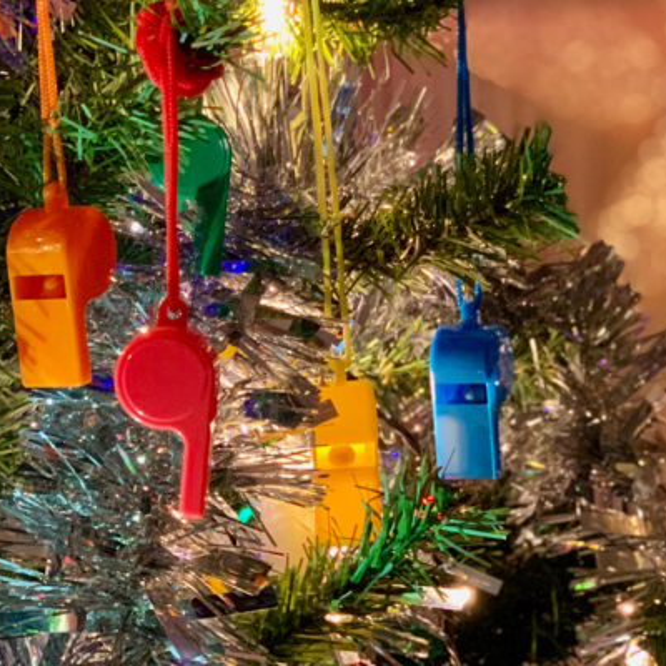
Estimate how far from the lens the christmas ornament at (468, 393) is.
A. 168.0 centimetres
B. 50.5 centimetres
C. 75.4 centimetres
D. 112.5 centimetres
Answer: B.
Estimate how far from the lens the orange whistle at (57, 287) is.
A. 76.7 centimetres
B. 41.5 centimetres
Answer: B.
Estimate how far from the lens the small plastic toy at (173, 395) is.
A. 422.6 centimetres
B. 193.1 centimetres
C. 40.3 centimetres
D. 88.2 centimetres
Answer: C.
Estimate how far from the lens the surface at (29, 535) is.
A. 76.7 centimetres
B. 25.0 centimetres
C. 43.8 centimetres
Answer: C.
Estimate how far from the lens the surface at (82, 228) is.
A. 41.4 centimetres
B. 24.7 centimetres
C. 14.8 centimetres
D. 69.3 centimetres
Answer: A.
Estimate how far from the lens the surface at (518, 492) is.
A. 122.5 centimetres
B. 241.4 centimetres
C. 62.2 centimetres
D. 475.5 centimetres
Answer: C.
